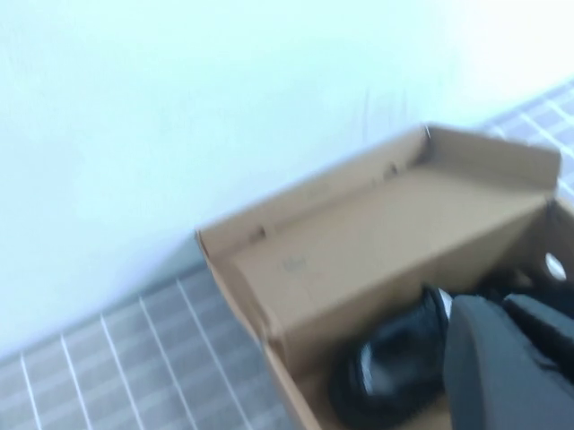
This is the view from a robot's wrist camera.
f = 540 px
In the depth comparison of the pale wall at <180, 107> and pixel <88, 44>, the closer one is pixel <88, 44>.
Measured from the camera, the closer of pixel <512, 73> and pixel <181, 114> is pixel <181, 114>.
By my estimate, the shoe box at <359, 243> is 565 millimeters from the camera.
The distance between the lens and pixel <158, 119> is 512 millimeters.
Of pixel <459, 143> and pixel <331, 264>, nearest the camera position is pixel <331, 264>.
The range from the camera to pixel <219, 133> is 559 millimeters.
The 3D distance between the shoe box at <359, 243> and pixel <158, 119> comes to 235 millimeters.
